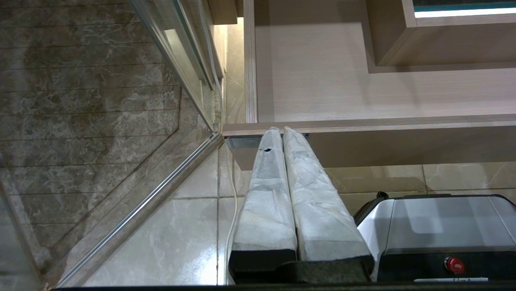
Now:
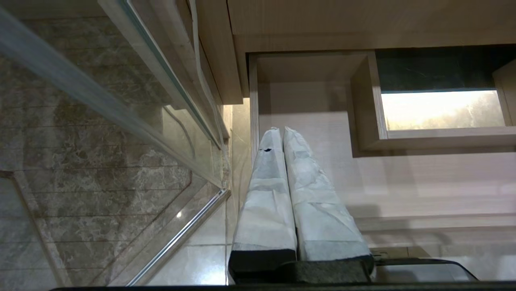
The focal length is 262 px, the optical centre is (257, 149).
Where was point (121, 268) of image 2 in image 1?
[96, 223]
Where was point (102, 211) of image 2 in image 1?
[76, 160]
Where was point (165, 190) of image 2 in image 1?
[148, 136]
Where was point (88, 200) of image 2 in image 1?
[59, 148]
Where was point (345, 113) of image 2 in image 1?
[358, 24]
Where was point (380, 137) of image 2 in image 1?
[407, 25]
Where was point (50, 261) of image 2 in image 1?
[12, 215]
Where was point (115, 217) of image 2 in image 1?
[91, 166]
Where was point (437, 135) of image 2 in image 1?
[481, 21]
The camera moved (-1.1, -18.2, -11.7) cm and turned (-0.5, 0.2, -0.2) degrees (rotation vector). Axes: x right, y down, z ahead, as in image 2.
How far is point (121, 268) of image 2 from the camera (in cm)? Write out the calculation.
Match in image 1: (96, 223)
Lens distortion: small
Corrected for the turn = (96, 223) rotated by (0.5, -0.2, 0.2) degrees = (95, 220)
Disparity in y = 220 - 268 = -48 px
Pixels from centre = 220 - 149 = 71 px
Depth = (focal length * move down - pixels from centre * move ahead) / disparity = (262 * (-18.2) - 71 * (-11.7)) / (-48) = (-4768.4 - (-830.7)) / (-48) = -3937.7 / (-48) = 82.0 cm
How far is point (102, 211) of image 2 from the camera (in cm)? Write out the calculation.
Match in image 1: (76, 160)
Lens distortion: small
Corrected for the turn = (76, 160) rotated by (0.5, -0.2, 0.2) degrees = (75, 157)
Disparity in y = 157 - 211 = -54 px
Pixels from centre = 157 - 149 = 8 px
Depth = (focal length * move down - pixels from centre * move ahead) / disparity = (262 * (-18.2) - 8 * (-11.7)) / (-54) = (-4768.4 - (-93.6)) / (-54) = -4674.8 / (-54) = 86.6 cm
